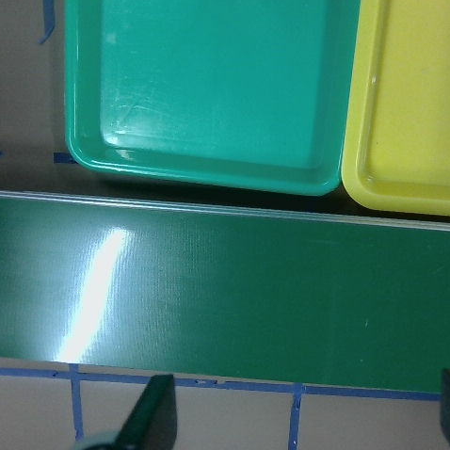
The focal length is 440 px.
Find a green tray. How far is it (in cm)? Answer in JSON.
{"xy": [206, 83], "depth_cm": 39.5}
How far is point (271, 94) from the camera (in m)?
0.40
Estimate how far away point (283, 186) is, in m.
0.39
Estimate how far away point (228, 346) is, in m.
0.38
